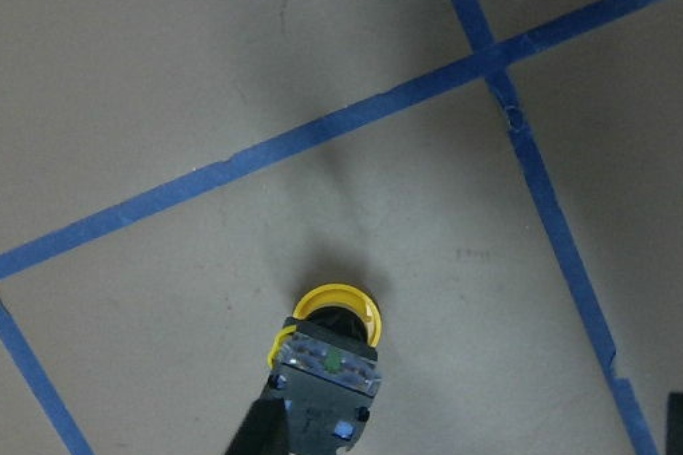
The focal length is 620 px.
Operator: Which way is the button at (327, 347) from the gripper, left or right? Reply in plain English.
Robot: The side of the gripper that the button at (327, 347) is on is the left.
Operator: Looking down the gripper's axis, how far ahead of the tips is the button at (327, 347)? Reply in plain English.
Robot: Only counting the approach direction, the button at (327, 347) is forward of the fingertip plane by 5.8 cm.
